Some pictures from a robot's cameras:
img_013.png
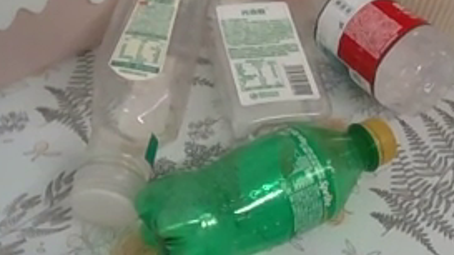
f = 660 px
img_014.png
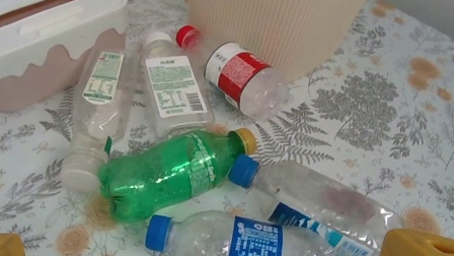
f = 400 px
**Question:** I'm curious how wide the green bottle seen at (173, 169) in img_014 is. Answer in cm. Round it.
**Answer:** 6 cm

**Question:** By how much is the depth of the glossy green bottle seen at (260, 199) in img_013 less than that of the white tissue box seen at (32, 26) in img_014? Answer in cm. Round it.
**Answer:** 7 cm

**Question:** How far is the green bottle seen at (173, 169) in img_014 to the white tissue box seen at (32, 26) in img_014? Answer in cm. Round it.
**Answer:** 22 cm

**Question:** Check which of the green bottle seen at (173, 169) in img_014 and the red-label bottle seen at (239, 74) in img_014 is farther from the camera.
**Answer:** The red-label bottle

